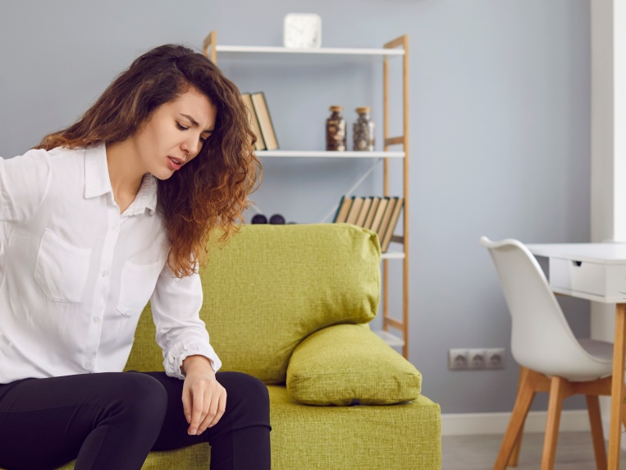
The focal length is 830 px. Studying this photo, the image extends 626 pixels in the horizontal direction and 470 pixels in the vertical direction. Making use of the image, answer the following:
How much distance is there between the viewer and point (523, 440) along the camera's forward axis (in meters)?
3.03

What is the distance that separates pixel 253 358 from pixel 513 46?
5.62ft

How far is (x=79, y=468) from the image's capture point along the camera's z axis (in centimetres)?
131

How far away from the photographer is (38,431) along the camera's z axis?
4.61ft

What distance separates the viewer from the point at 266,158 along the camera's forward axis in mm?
3036

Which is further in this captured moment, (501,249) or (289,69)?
(289,69)

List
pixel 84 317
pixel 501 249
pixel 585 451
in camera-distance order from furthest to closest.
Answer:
1. pixel 585 451
2. pixel 501 249
3. pixel 84 317

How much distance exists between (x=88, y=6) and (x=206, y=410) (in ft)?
6.31

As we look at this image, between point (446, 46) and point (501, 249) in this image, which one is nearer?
point (501, 249)

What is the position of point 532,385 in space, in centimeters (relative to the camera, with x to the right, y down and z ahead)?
(66, 45, 249)

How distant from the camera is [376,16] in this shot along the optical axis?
305 cm

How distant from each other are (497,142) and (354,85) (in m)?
0.59

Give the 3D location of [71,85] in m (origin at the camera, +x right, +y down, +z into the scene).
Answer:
(-0.84, -0.52, 2.91)

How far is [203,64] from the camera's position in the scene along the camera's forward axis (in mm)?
1516

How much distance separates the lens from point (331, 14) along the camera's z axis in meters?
3.03

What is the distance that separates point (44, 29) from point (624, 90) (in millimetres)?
2070

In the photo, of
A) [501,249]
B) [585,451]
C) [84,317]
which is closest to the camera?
[84,317]

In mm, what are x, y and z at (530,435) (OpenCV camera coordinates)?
(812, 746, 3105)

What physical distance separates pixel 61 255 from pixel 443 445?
186cm

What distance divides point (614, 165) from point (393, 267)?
88 cm

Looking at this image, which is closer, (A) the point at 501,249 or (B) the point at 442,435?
(A) the point at 501,249

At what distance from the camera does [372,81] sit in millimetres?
3069

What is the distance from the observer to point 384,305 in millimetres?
3090
